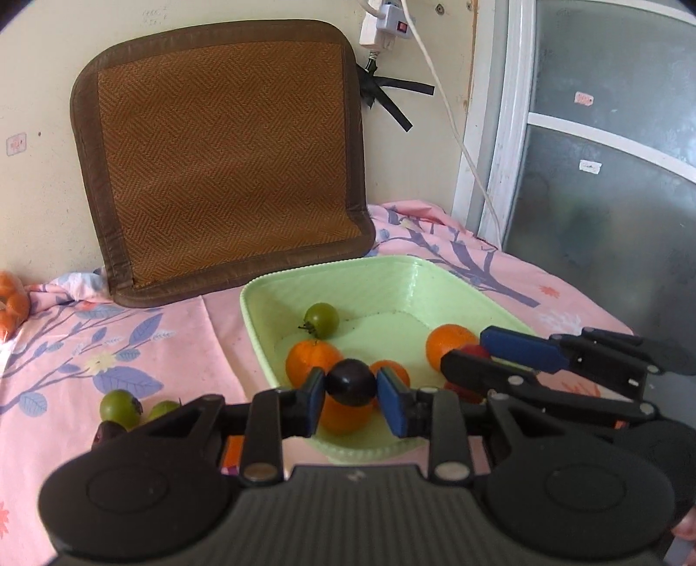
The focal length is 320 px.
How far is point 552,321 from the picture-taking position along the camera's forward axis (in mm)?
311

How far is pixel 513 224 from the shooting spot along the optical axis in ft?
1.812

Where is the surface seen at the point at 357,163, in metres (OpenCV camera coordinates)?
(0.001, -0.197, 0.439)

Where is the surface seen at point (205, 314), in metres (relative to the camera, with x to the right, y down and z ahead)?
(-0.138, 0.013, 0.275)

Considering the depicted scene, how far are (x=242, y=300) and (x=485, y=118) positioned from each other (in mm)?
553

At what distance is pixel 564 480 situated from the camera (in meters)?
0.050

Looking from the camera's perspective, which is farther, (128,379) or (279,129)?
(279,129)

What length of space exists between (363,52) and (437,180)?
0.285 meters

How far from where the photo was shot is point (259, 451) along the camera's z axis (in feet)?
0.221

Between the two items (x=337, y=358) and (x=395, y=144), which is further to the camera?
(x=395, y=144)

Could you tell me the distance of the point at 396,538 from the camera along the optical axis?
1.68 inches

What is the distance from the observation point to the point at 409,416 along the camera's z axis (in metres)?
0.100

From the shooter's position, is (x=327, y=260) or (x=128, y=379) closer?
(x=128, y=379)

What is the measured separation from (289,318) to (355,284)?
6.2 cm

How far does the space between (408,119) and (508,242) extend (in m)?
0.296

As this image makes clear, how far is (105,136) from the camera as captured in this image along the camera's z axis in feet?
0.809

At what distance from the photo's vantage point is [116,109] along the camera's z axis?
0.778ft
